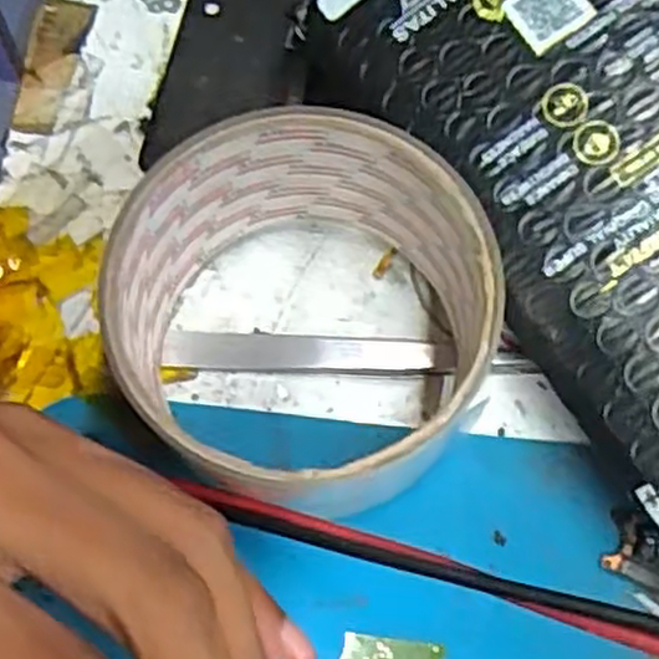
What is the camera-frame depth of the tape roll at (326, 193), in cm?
20.2
